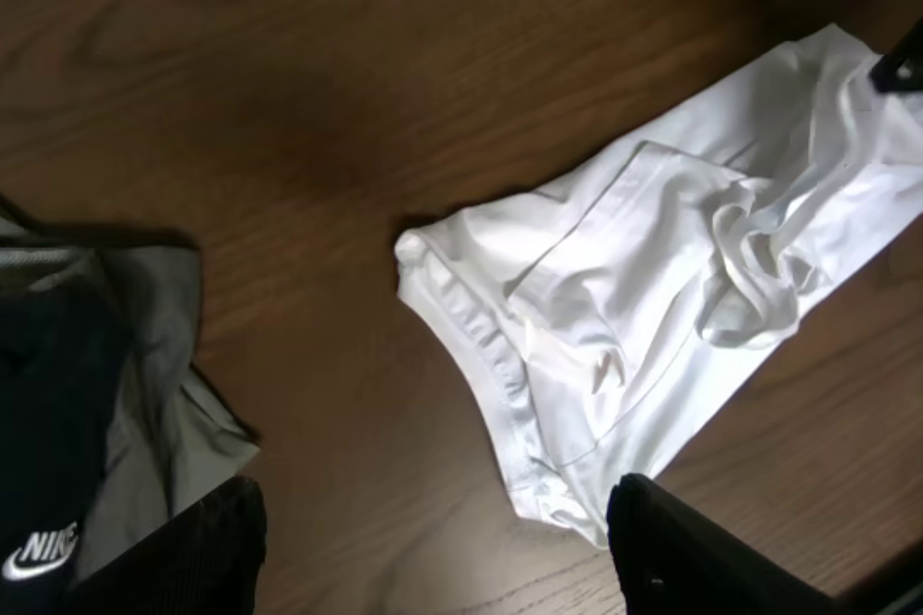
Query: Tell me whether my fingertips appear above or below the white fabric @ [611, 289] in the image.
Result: In the image, the fingertips are below the white fabric @ [611, 289].
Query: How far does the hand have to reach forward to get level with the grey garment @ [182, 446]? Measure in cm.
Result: In the gripper's forward direction, the gap from the tips to the grey garment @ [182, 446] measures 21.2 centimeters.
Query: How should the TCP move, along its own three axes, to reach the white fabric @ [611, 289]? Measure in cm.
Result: The hand-frame displacement from the fingertips to the white fabric @ [611, 289] is 12.2 centimeters right, 8.8 centimeters down and 28.6 centimeters forward.
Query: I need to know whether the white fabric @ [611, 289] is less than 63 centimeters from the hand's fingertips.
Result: Yes.
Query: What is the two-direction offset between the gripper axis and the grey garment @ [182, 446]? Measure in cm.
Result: To center the grey garment @ [182, 446] on the tool axis, the gripper moves 16.6 centimeters left and 16.7 centimeters down.
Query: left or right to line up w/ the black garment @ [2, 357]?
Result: To reach the black garment @ [2, 357], the hand has to go left.
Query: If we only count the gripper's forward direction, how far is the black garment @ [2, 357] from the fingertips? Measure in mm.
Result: The forward distance from the fingertips along the tool axis to the black garment @ [2, 357] is 177 millimeters.
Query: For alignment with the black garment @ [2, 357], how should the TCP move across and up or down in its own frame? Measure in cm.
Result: To line the gripper up with the black garment @ [2, 357] in its own frame, it should move 22.9 centimeters left and 7.9 centimeters down.
